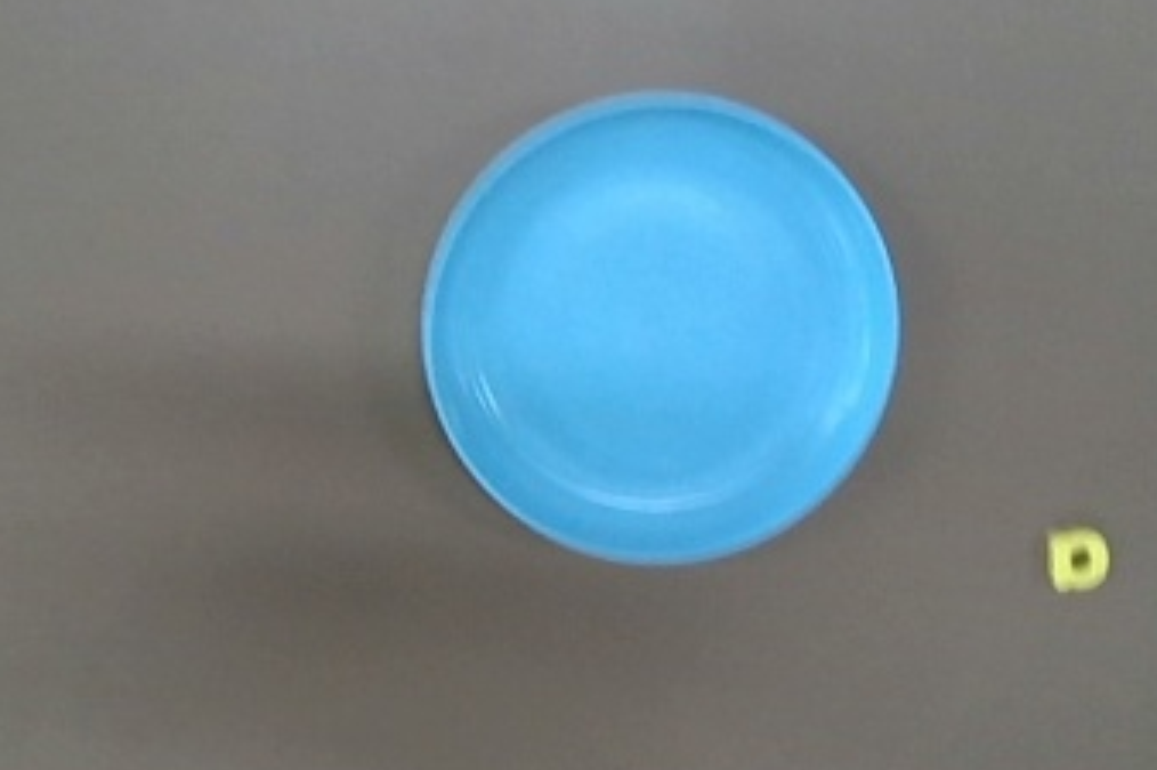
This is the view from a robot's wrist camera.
Planning a pinch grasp on the round mid-blue plate: how wide is it (metres)? A rough figure will do.
=> Just about 0.20 m.
Give me the range from the camera to the round mid-blue plate. In metres, please. A rough figure will do.
=> Close to 0.57 m.
